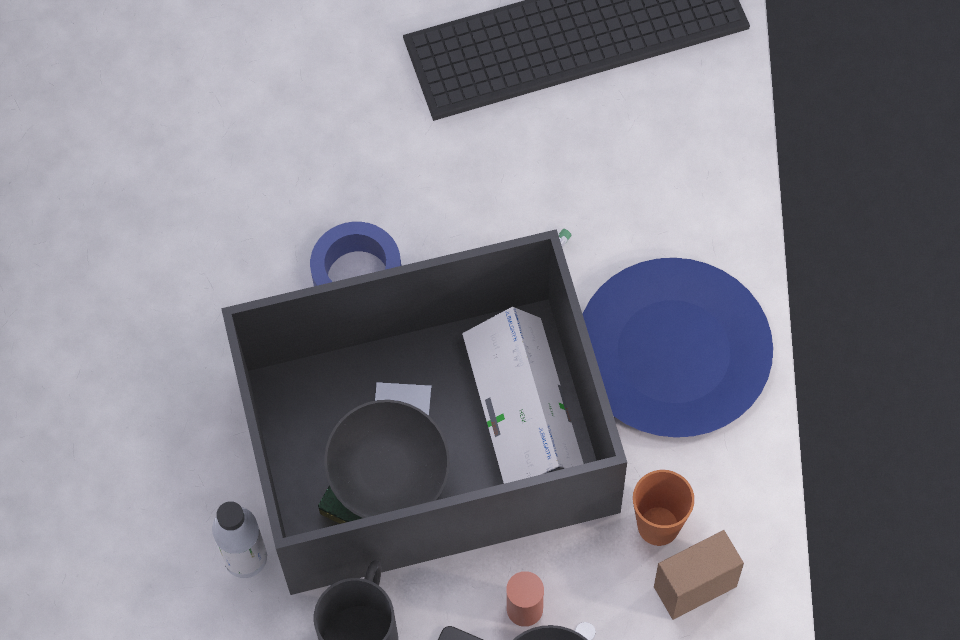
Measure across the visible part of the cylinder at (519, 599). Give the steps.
Actual size ≈ 4.2 cm
Opposite edges: (506, 599), (543, 599)
Apparent size = 543 − 506 = 37 px
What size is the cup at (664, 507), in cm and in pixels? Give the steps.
Actual size ≈ 8.8 cm
Opposite edges: (664, 470), (664, 544)
Apparent size = 544 − 470 = 74 px
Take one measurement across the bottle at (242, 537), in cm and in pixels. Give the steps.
Actual size ≈ 5.1 cm
Opposite edges: (217, 546), (260, 532)
Apparent size = √((260 − 217)² + (546 − 532)²) = 45 px
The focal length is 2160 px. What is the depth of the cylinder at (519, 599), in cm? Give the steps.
Distance = focal length × actual size ÷ apparent size = 2160 × 4.2 ÷ 37 = 245.2 cm
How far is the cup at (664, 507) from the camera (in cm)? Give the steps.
Distance = focal length × actual size ÷ apparent size = 2160 × 8.8 ÷ 74 = 256.9 cm
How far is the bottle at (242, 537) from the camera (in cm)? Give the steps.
Distance = focal length × actual size ÷ apparent size = 2160 × 5.1 ÷ 45 = 244.8 cm
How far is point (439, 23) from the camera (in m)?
2.84
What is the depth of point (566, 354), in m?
2.62
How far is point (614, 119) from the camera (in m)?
2.78
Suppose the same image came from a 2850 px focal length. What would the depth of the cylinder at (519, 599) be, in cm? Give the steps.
Distance = focal length × actual size ÷ apparent size = 2850 × 4.2 ÷ 37 = 323.5 cm
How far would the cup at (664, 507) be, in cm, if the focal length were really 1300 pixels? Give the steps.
Distance = focal length × actual size ÷ apparent size = 1300 × 8.8 ÷ 74 = 154.6 cm
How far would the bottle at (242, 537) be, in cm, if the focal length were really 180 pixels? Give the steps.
Distance = focal length × actual size ÷ apparent size = 180 × 5.1 ÷ 45 = 20.4 cm
